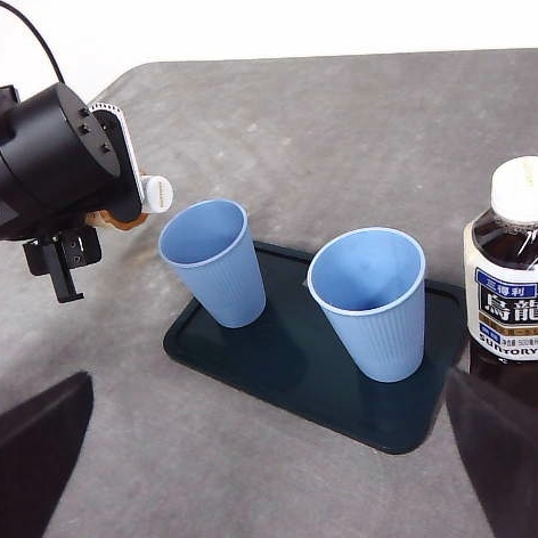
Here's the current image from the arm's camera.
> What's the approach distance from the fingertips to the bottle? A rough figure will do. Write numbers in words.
five inches
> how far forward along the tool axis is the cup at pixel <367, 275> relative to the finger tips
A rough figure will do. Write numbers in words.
eleven inches
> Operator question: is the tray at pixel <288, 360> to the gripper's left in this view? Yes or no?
no
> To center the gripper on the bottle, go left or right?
right
